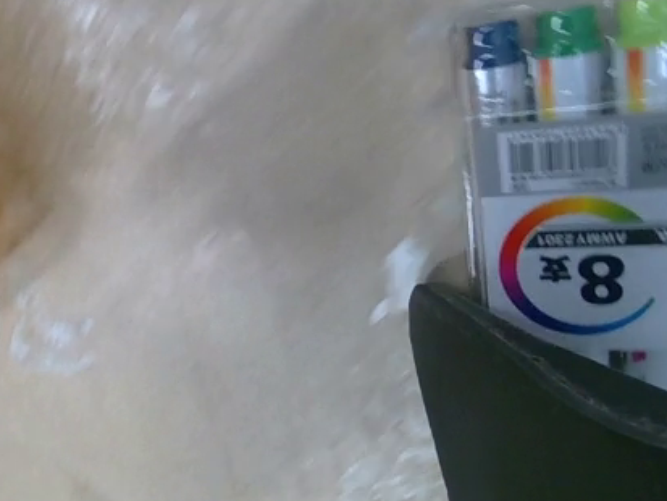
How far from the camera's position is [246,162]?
0.516 ft

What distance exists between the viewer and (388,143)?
0.146 metres

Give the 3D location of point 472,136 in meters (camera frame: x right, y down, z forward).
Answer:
(0.026, -0.022, 0.141)

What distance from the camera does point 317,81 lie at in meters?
0.146

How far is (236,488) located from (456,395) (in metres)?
0.091

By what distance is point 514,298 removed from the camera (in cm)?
14.9

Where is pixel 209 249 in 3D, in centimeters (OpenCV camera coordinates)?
(-3.1, 0.0, 16.9)

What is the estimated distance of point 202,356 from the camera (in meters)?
0.182

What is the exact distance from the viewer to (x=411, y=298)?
6.19 inches

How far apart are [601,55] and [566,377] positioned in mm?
60

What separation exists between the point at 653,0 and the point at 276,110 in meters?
0.070

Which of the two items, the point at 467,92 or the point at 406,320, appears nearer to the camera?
the point at 467,92

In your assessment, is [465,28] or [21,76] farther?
[21,76]

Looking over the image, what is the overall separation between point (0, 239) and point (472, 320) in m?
0.135

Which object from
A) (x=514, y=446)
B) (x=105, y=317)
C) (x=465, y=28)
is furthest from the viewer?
(x=105, y=317)

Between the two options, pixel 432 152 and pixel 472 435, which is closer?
pixel 472 435

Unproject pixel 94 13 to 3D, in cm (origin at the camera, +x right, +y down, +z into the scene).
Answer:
(-5.5, -5.5, 15.4)

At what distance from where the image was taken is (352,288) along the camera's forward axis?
0.530 ft

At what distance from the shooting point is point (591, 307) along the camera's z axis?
14.6cm

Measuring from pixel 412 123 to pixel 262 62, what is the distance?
3.4 cm

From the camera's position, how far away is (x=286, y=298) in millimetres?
168

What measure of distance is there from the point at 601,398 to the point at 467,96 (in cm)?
6.6

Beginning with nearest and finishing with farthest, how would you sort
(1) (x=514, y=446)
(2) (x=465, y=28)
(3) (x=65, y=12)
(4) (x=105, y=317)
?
(1) (x=514, y=446) → (2) (x=465, y=28) → (3) (x=65, y=12) → (4) (x=105, y=317)
